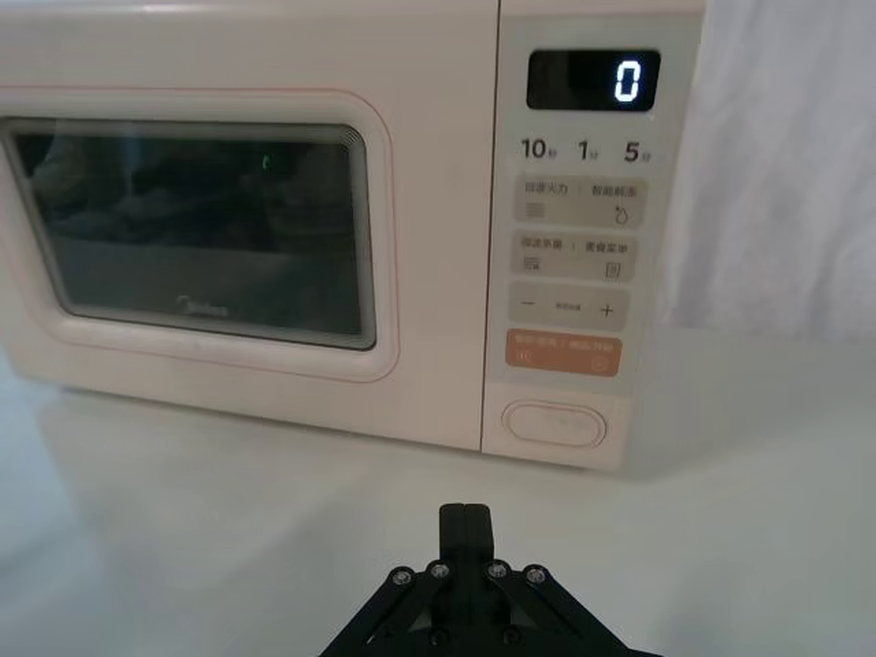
How long does the orange key measure from end to end? Measure in cm. Roughly is fine.
Answer: approximately 6 cm
Please compare the keypad display and the orange key and say which is nearer to the camera.
Answer: the keypad display
